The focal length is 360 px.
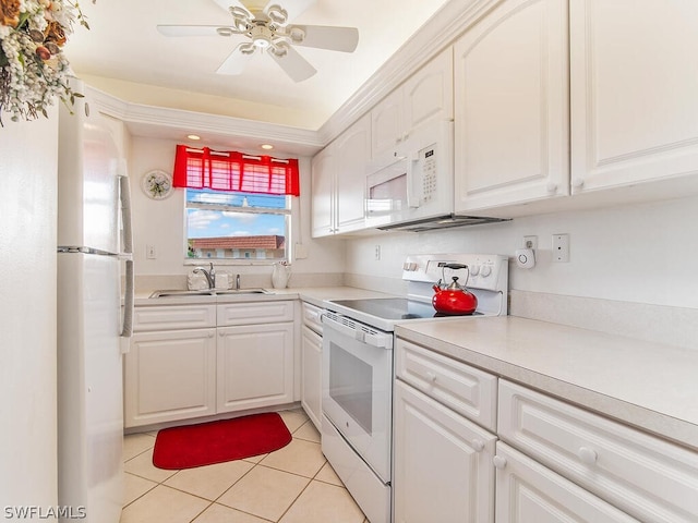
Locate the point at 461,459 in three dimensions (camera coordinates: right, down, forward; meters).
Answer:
(0.34, 0.59, 1.08)

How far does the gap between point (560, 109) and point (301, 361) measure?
222cm

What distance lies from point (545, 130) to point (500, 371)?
0.79 meters

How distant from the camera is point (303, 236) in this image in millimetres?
3350

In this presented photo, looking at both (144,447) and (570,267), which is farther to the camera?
(144,447)

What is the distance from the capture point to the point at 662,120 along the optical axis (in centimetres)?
89

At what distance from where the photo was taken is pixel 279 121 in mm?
3172

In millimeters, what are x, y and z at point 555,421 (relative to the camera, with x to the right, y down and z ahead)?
(461, 357, 808)

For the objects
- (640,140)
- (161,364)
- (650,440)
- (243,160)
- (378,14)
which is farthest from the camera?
(243,160)

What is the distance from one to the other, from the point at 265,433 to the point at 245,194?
1.95 meters

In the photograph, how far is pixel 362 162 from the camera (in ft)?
7.73

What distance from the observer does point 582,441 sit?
0.75 m

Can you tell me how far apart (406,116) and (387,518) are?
184 cm

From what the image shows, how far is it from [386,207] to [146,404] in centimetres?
198

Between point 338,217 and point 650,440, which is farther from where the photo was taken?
point 338,217

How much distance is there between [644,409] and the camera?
0.65 m

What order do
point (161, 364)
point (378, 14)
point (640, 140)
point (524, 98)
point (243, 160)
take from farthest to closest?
1. point (243, 160)
2. point (161, 364)
3. point (378, 14)
4. point (524, 98)
5. point (640, 140)

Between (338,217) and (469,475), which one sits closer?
(469,475)

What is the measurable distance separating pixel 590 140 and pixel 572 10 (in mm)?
410

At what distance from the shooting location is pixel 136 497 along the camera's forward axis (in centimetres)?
175

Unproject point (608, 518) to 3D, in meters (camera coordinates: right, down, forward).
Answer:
(0.50, 0.50, 0.70)

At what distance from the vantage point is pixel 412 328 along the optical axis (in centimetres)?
137

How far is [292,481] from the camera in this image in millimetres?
1887
